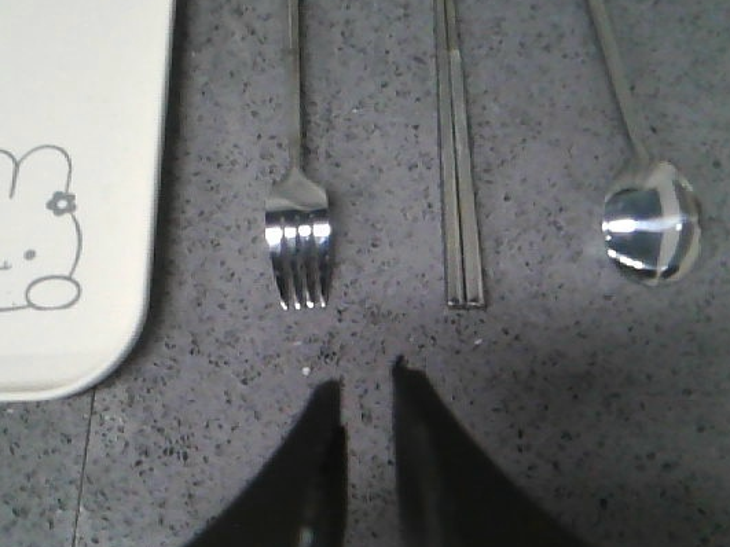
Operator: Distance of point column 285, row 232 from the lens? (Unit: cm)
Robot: The depth is 25.5 cm.
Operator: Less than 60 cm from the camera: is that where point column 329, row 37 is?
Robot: yes
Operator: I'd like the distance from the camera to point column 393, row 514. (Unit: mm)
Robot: Estimated at 229 mm.
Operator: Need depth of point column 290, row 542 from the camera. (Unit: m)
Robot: It's 0.070 m away.
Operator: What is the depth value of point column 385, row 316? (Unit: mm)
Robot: Approximately 251 mm.
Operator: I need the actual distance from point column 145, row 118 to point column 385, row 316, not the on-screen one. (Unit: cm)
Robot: Close to 13.1 cm.
